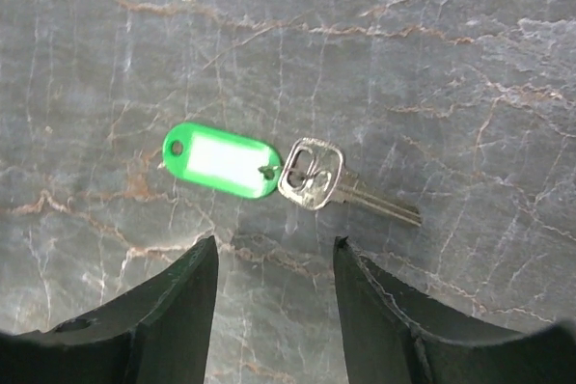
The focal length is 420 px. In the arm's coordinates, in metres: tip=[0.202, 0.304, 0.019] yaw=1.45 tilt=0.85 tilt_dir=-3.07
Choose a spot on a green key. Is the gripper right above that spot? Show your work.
Green key: pixel (259, 167)
Going straight down, the gripper lands at: (281, 242)
Gap right in the picture ≈ -0.007 m
Gap up in the picture ≈ 0.028 m
Picture right, in the arm's axes = (cos(yaw), sin(yaw)) = (cos(1.45), sin(1.45)) = (0.121, 0.993)
Picture up, in the arm's axes = (-sin(yaw), cos(yaw)) = (-0.993, 0.121)
Move = gap right × picture right + gap up × picture up = -0.007 × (0.121, 0.993) + 0.028 × (-0.993, 0.121) = (-0.029, -0.004) m
Target = tip + move = (0.202, 0.304) + (-0.029, -0.004) = (0.173, 0.300) m
Length of the move = √((-0.029)² + (-0.004)²) = 0.029 m
Lined up (within 0.02 m)? 0.029 ≥ 0.02, so no
